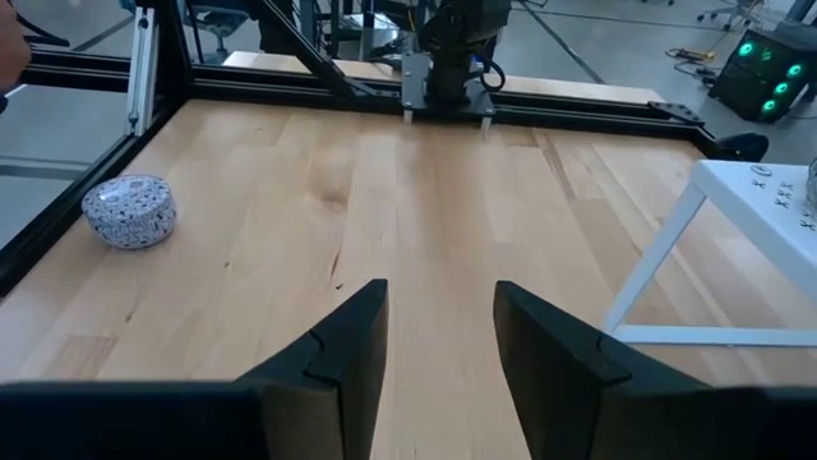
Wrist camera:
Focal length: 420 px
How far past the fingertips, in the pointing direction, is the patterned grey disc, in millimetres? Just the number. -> 206
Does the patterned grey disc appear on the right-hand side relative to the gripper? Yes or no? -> No.
